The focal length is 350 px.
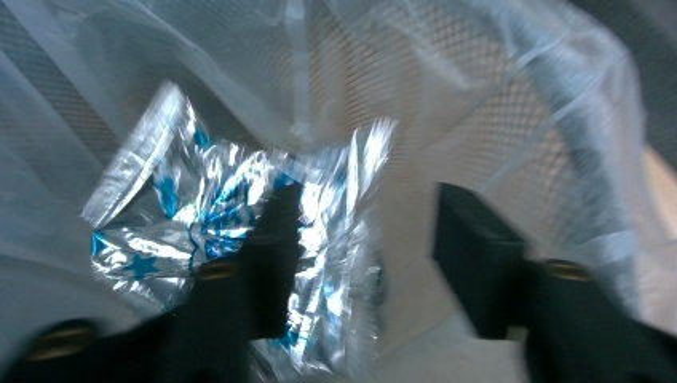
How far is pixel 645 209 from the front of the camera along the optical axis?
0.378 meters

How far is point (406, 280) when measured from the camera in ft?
1.129

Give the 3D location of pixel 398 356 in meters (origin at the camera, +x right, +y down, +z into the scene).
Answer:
(0.056, 0.153, 0.320)

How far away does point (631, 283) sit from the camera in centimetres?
34.7

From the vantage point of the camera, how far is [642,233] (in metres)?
0.367

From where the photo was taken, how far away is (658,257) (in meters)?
0.357

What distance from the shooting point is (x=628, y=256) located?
1.173ft

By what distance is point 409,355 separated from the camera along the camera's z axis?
12.60 inches

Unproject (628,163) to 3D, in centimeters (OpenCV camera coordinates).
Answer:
(33.5, -3.2, 39.7)

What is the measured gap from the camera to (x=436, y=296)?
0.340 meters

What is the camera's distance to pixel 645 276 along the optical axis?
1.146 ft

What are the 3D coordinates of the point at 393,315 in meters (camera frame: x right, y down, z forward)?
(0.054, 0.120, 0.334)
